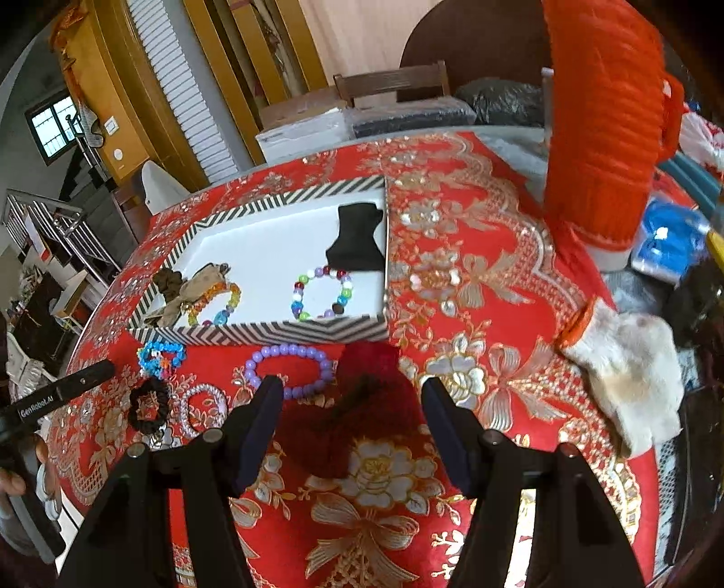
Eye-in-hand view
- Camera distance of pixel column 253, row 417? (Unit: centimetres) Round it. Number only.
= 9
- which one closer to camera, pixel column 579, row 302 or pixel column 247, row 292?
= pixel column 579, row 302
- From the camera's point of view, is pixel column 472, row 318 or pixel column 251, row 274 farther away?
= pixel column 251, row 274
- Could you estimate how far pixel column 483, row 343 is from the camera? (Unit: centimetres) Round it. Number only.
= 19
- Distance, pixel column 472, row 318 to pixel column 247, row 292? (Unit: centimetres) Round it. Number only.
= 23
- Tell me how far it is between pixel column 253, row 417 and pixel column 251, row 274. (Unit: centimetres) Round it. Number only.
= 26
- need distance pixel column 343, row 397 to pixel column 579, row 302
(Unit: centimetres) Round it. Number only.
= 22
